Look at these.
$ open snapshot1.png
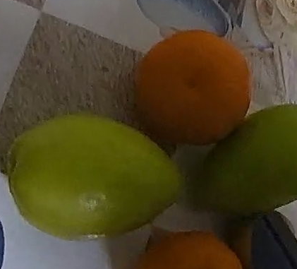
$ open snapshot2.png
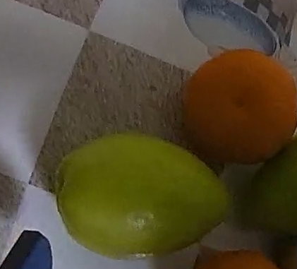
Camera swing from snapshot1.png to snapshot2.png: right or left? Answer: left
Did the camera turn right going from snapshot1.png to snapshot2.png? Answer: no
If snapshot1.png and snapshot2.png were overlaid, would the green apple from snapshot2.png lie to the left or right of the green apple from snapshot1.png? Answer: right
